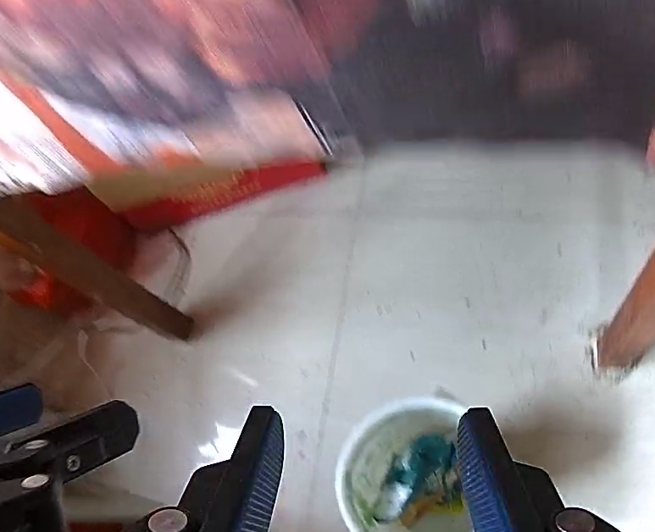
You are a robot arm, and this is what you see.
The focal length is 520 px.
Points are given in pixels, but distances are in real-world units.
The straight-line distance between the spot at column 293, row 10 and the spot at column 123, row 26 is 2.6 in.
From the camera's viewpoint, the farther of the spot at column 597, row 175 and the spot at column 293, row 10 is the spot at column 597, row 175.
The distance between the lens and the spot at column 129, row 370 is 32.6 in.
The spot at column 123, row 26 and the spot at column 631, row 374 differ in depth, and the closer of them is the spot at column 123, row 26.
The depth of the spot at column 457, row 281 is 28.5 in.
The camera is separated from the spot at column 277, row 392 by 29.0 in.
